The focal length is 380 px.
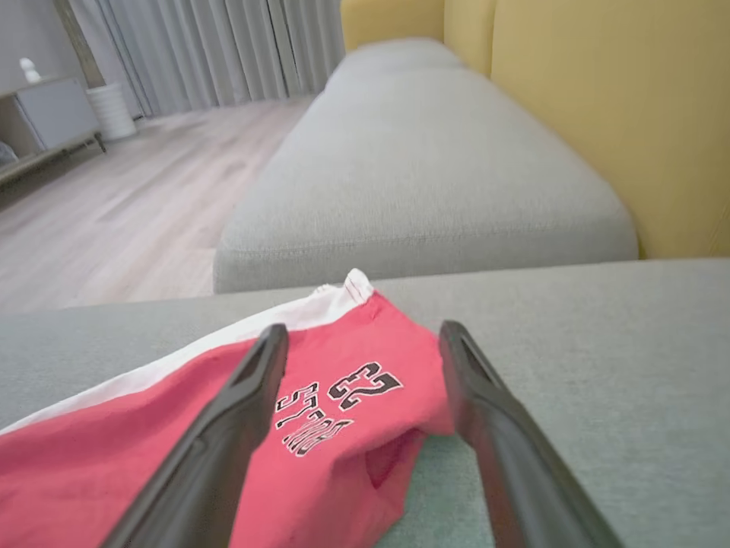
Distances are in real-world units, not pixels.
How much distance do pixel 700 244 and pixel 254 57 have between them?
349.3 cm

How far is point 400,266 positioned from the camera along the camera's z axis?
46.4 centimetres

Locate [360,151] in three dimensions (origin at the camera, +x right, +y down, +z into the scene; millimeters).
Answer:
(-8, -199, 627)

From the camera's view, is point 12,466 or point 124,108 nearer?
point 12,466

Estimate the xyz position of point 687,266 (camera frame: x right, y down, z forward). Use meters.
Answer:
(0.271, -0.006, 0.314)

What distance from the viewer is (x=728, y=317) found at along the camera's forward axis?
0.801 ft

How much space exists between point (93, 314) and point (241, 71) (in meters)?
3.440

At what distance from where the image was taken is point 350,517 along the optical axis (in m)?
0.140

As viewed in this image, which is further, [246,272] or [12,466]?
[246,272]

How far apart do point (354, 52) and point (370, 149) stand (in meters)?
1.840

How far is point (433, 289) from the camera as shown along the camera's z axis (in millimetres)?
312

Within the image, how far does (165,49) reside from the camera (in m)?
3.147

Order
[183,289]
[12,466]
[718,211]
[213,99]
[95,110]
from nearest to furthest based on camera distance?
[12,466]
[718,211]
[183,289]
[95,110]
[213,99]

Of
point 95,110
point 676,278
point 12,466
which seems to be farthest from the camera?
point 95,110

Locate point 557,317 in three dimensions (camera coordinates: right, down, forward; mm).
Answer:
(132, 30, 258)

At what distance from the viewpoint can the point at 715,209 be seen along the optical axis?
39.0 cm

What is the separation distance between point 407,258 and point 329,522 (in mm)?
354

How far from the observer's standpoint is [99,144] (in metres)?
2.553

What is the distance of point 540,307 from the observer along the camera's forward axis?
0.886 feet

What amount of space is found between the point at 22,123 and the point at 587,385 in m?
2.854

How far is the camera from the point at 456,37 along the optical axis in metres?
1.777

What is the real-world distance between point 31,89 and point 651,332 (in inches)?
114.46

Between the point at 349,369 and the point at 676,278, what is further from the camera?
the point at 676,278
